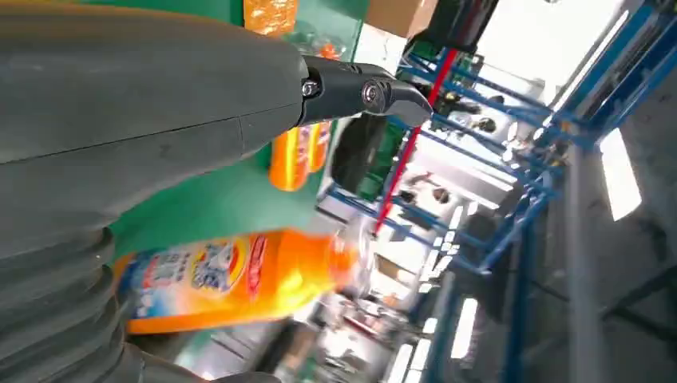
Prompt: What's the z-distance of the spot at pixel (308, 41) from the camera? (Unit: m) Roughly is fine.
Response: 0.57 metres

